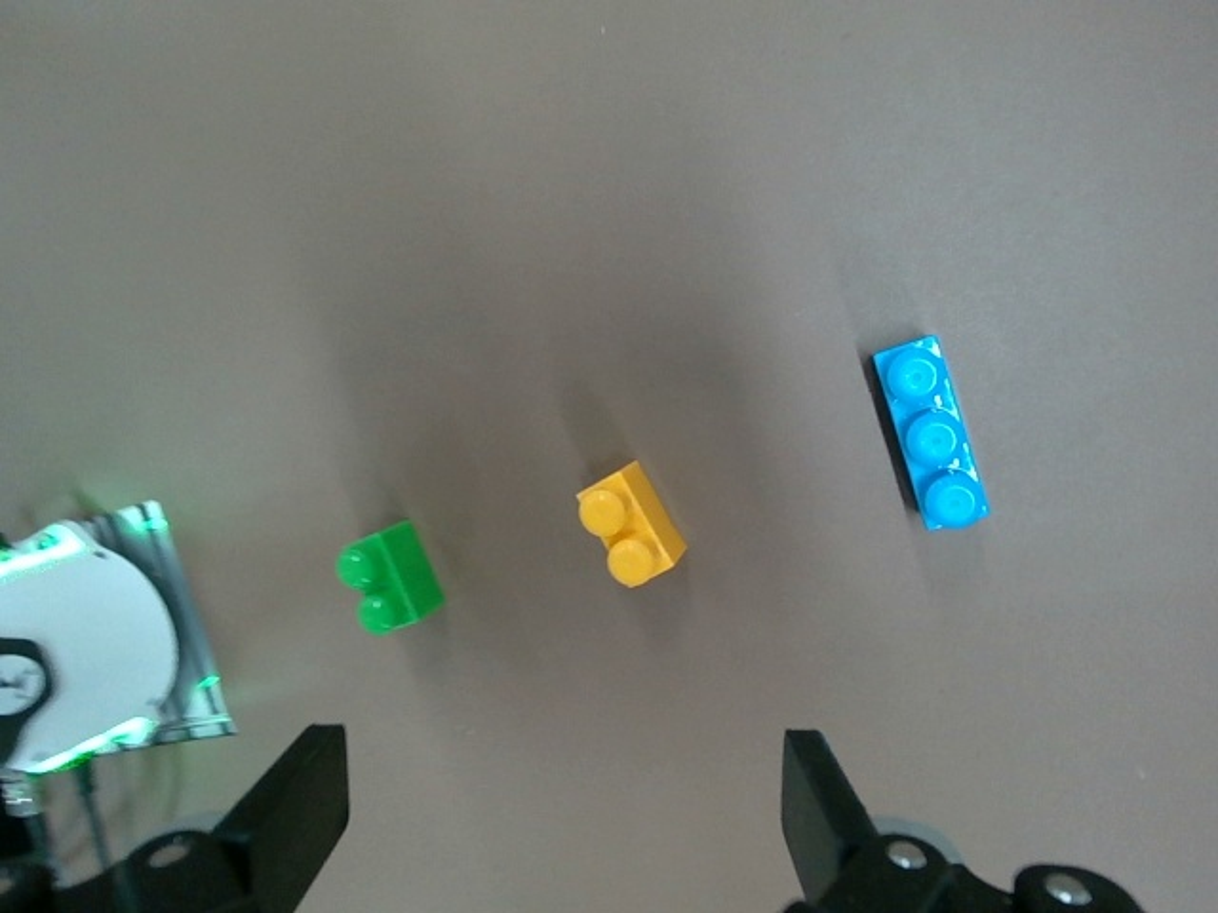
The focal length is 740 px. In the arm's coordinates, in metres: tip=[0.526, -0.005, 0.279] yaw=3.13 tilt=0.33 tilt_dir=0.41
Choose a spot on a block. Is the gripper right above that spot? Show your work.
Block: pixel (916, 379)
Where the gripper would land: (741, 466)
Gap right in the image: about 0.088 m
Gap up in the image: about 0.057 m
Image right, in the arm's axes = (cos(yaw), sin(yaw)) = (cos(3.13), sin(3.13)) = (-1.000, 0.012)
Image up, in the arm's axes = (-sin(yaw), cos(yaw)) = (-0.012, -1.000)
Move = gap right * image right + gap up * image up = 0.088 * (-1.000, 0.012) + 0.057 * (-0.012, -1.000) = (-0.089, -0.056) m
Goal = tip + move = (0.526, -0.005) + (-0.089, -0.056) = (0.437, -0.061) m
Length of the move = sqrt((-0.089)^2 + (-0.056)^2) = 0.105 m
Lined up (within 0.02 m)? 0.105 >= 0.02, so no
